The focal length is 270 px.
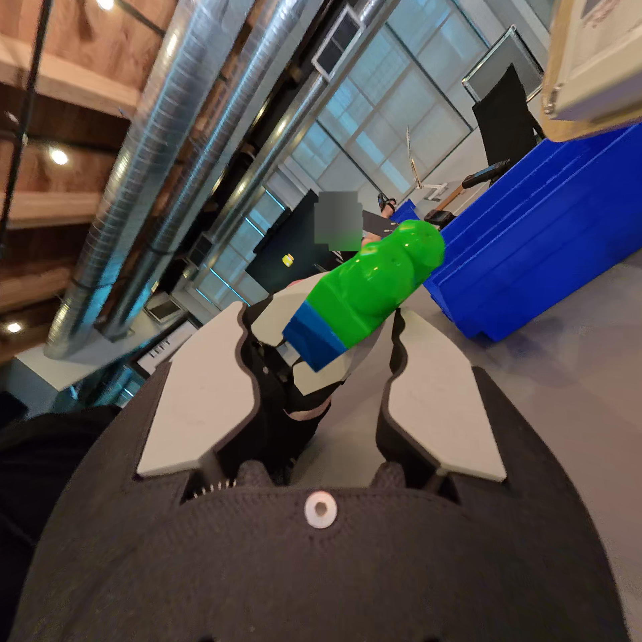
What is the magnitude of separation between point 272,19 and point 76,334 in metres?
4.541

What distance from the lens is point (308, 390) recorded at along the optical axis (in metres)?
0.214

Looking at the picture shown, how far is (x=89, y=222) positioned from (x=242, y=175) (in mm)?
2420

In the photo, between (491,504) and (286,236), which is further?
(286,236)

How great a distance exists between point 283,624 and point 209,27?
3.198 meters

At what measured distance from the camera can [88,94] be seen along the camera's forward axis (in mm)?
2094

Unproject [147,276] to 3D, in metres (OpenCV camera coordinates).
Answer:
(-2.652, -0.683, 4.120)

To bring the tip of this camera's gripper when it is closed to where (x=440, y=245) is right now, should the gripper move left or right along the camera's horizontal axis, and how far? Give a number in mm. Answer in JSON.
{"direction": "right", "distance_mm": 52}

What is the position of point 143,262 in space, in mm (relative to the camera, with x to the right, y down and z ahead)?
(-2585, -855, 3925)

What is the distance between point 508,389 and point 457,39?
572.0cm

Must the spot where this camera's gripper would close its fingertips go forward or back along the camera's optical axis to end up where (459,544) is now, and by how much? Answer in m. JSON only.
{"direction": "back", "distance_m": 0.099}

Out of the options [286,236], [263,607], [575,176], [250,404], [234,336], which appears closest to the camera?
[263,607]

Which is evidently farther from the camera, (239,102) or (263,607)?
(239,102)

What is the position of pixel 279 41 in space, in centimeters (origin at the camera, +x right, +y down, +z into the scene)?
(-40.3, -268.3, 259.0)

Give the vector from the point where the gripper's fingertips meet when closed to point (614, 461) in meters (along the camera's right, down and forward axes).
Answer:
(0.172, 0.090, 0.013)

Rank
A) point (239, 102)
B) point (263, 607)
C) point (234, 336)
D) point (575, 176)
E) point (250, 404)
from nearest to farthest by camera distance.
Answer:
1. point (263, 607)
2. point (250, 404)
3. point (234, 336)
4. point (575, 176)
5. point (239, 102)

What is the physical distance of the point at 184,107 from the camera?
7.994ft

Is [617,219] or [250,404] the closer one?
[250,404]

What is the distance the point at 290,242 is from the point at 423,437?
4.319 metres

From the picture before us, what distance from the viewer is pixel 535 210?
9.67 inches

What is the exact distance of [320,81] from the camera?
3.697 m

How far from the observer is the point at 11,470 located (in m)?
0.292

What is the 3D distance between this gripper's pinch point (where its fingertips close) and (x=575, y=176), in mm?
263

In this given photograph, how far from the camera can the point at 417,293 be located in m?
0.637

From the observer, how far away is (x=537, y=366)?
244 mm

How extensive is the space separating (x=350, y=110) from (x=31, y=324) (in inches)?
227.46

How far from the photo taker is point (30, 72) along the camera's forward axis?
1632 millimetres
